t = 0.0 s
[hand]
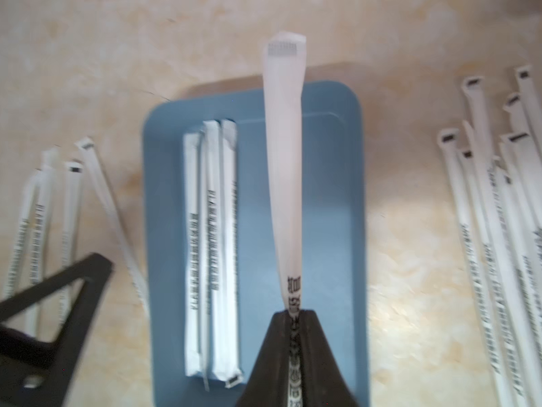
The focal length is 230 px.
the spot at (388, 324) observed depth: 19 cm
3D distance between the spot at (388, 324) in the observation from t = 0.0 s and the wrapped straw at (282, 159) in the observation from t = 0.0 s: 18 cm
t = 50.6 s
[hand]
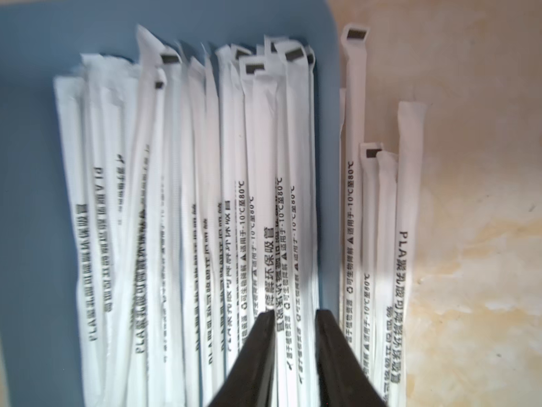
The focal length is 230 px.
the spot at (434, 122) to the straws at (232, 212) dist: 13 cm
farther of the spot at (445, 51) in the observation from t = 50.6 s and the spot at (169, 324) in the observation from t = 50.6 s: The spot at (169, 324) in the observation from t = 50.6 s
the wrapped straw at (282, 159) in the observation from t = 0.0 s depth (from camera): 9 cm
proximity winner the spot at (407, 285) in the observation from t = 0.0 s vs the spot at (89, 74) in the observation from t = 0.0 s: The spot at (407, 285) in the observation from t = 0.0 s
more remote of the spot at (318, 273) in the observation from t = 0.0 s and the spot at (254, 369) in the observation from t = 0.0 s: The spot at (318, 273) in the observation from t = 0.0 s
